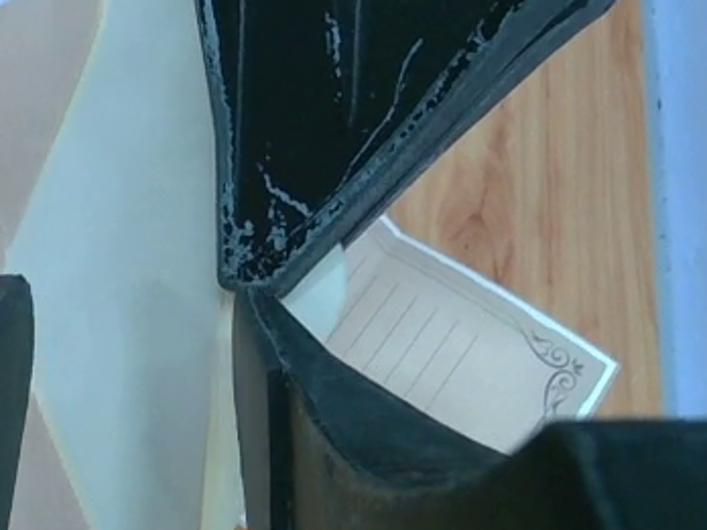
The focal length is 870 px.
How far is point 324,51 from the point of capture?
0.468ft

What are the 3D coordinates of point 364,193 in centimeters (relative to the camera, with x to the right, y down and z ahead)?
(0.1, -1.2, 14.4)

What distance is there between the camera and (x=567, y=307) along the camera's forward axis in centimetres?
58.5

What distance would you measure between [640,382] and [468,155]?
0.619 feet

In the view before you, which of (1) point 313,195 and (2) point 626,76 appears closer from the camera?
(1) point 313,195

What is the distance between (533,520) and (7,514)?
0.335 feet

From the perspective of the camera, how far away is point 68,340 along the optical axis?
16.5 centimetres

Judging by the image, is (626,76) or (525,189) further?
(626,76)

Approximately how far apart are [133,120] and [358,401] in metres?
0.084

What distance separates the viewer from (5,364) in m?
0.120

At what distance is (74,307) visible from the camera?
0.164 meters

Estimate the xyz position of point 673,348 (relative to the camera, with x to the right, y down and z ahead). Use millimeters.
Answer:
(207, 54, 645)

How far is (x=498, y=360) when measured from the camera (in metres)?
0.475

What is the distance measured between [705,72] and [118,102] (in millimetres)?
592

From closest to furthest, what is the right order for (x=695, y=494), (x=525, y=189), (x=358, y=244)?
(x=695, y=494) → (x=358, y=244) → (x=525, y=189)

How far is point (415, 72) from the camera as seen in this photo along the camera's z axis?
13.7 cm

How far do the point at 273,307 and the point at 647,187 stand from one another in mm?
560

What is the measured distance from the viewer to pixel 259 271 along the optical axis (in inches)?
6.03

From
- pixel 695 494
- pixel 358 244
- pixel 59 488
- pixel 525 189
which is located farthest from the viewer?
pixel 525 189

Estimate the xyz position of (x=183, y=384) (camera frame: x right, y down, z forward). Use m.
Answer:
(-0.033, 0.023, 0.168)

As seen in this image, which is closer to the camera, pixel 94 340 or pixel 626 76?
pixel 94 340

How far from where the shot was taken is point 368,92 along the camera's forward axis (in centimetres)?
14.1

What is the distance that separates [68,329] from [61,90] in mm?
47
